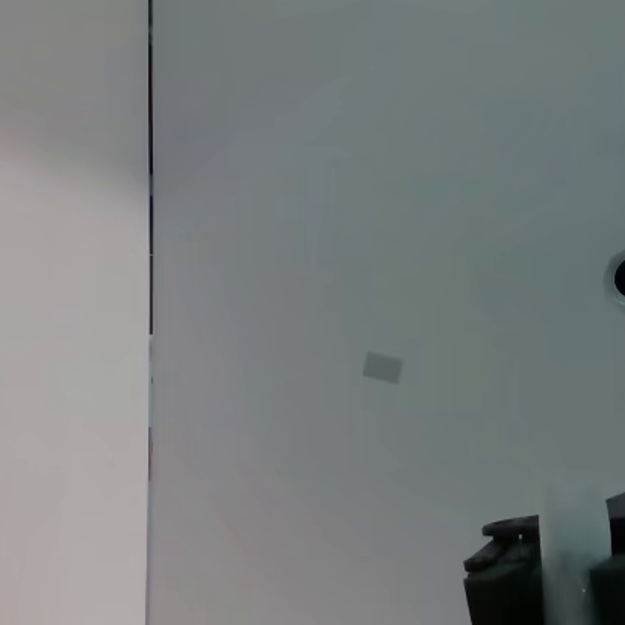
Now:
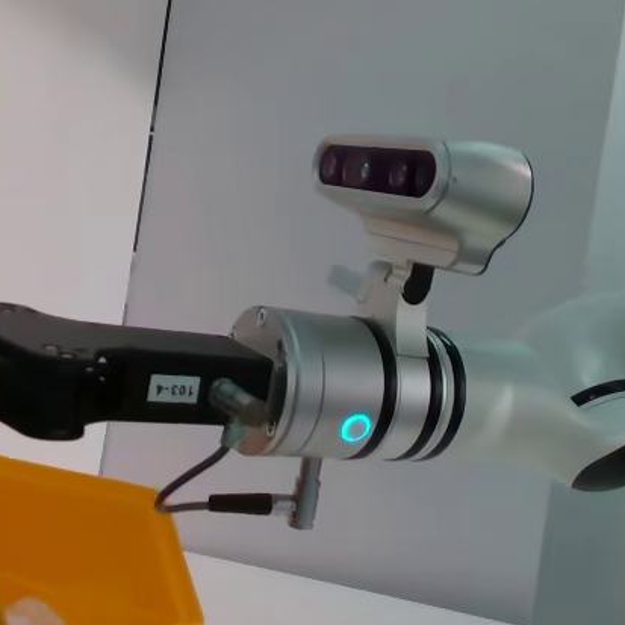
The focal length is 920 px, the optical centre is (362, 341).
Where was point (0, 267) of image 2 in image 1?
[7, 426]
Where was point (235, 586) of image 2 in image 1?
out of view
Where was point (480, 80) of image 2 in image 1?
[497, 132]
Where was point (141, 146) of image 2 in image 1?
[142, 256]
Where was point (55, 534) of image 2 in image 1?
out of view
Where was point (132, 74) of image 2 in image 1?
[122, 183]
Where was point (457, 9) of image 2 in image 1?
[460, 60]
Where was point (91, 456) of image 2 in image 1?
[135, 600]
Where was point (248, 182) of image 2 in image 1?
[262, 277]
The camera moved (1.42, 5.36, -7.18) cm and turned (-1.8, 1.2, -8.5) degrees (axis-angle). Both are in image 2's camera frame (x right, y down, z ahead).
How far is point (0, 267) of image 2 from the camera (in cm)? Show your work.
Match in image 1: (7, 426)
Lens distortion: small
Corrected for the turn = (7, 426) rotated by (1.8, -1.2, 8.5) degrees = (-21, 342)
Parallax in y = 342 - 267 = 75 px
Pixels from centre = 342 - 341 = 1 px
Depth = (focal length · move down - pixels from centre · move ahead) / parallax = (920 · 5.36 - 1 · (-7.18)) / 75 = (4931.2 - (-7.18)) / 75 = 4938.38 / 75 = 65.8 cm
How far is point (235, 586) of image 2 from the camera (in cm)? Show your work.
Match in image 1: out of view, so can't triangulate
Estimated depth ≈ 73.3 cm
